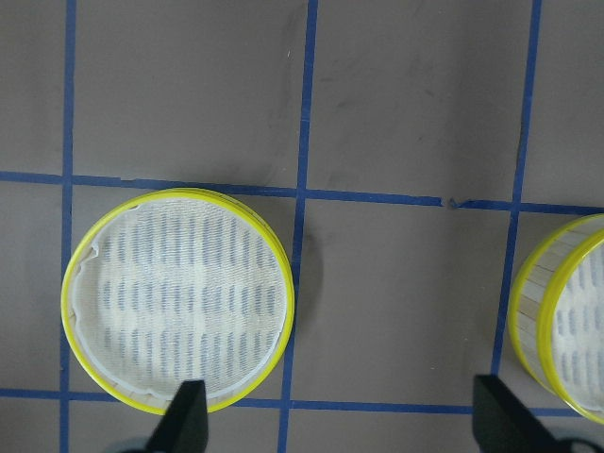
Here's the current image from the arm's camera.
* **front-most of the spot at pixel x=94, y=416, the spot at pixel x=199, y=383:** the spot at pixel x=199, y=383
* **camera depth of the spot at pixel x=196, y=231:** 17.3 in
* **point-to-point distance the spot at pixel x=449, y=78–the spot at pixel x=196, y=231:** 12.2 in
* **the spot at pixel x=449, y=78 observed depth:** 18.2 in
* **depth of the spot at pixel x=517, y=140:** 18.7 in
